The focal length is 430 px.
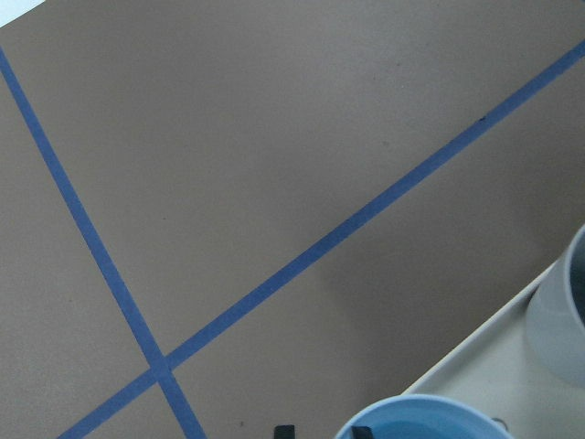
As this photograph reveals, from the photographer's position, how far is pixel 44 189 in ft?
1.097

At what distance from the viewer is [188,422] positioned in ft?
0.802

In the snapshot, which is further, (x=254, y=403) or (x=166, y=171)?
(x=166, y=171)

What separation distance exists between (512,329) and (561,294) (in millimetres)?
69

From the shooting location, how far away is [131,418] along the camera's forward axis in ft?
0.824

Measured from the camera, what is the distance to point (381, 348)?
0.243 meters

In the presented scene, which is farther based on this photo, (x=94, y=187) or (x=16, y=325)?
(x=94, y=187)

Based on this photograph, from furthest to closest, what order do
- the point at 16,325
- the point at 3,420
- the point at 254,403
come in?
the point at 16,325 → the point at 3,420 → the point at 254,403

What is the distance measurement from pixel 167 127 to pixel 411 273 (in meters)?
0.217

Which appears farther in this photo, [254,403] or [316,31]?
[316,31]

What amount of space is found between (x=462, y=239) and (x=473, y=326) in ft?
0.174

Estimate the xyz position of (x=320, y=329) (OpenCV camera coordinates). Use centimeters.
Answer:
(1.6, 6.4, 25.3)

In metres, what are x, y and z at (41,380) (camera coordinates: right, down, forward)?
(-0.160, 0.101, 0.270)

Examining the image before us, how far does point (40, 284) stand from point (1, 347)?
46 mm

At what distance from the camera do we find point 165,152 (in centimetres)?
32.8

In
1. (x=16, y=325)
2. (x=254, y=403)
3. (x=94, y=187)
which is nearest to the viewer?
(x=254, y=403)

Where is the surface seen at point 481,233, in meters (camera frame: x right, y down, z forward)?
(0.115, 0.007, 0.259)

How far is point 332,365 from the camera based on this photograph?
0.799 ft

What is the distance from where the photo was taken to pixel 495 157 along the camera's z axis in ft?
0.911

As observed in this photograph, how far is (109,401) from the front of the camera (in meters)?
0.257

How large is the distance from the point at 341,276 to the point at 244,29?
0.237m

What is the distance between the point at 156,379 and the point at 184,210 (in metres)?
0.113

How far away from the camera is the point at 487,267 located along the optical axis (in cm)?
25.0
